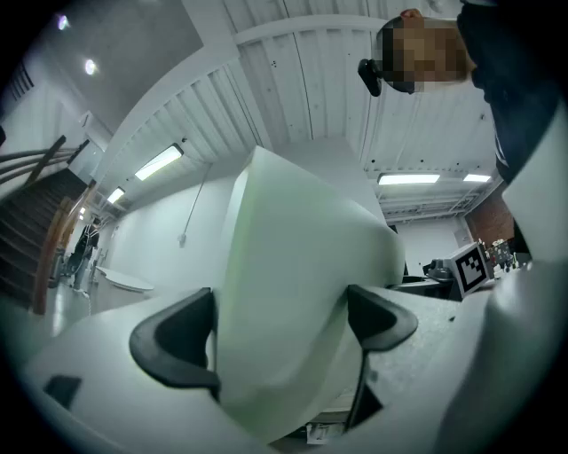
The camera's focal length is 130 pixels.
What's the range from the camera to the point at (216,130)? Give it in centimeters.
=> 145.4 centimeters
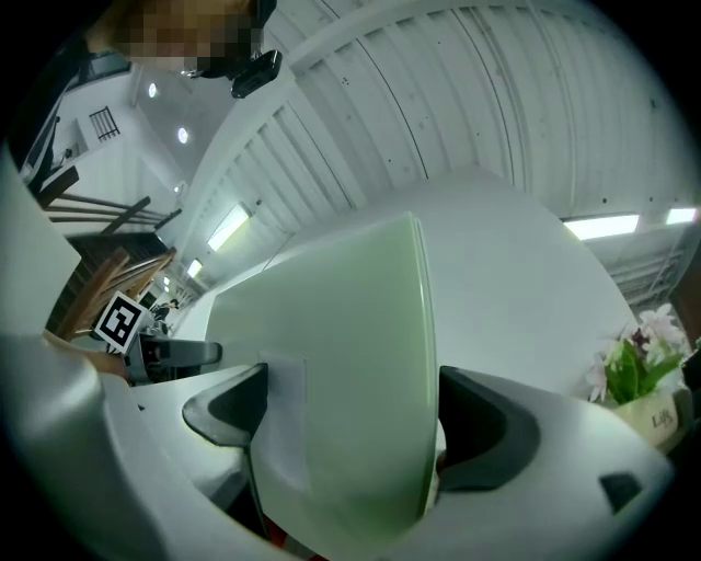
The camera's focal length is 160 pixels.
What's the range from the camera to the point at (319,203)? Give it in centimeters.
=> 161.7 centimeters
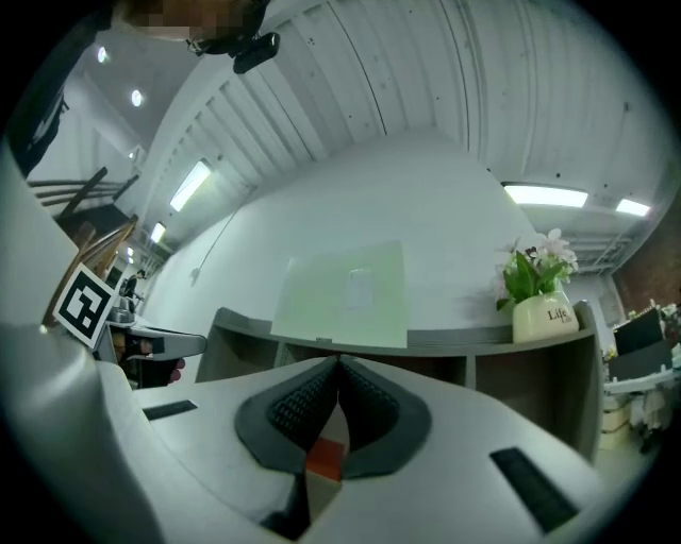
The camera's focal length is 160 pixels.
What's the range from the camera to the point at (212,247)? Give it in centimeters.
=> 124.1 centimeters
